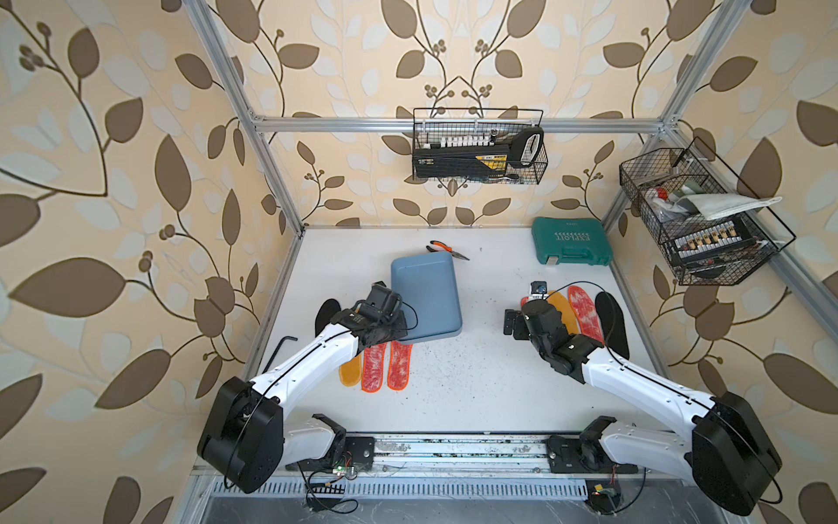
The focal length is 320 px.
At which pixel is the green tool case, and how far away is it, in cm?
(557, 240), 112.9 cm
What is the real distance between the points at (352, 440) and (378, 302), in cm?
37.2
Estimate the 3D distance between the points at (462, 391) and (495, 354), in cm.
14.3
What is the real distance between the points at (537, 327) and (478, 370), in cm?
29.6
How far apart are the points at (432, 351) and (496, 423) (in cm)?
24.5
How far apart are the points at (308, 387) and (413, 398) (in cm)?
41.8
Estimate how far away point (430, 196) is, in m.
1.151
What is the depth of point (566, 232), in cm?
114.4
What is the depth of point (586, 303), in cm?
100.8
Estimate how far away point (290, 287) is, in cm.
106.9
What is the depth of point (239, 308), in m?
0.916
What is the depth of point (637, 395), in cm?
50.1
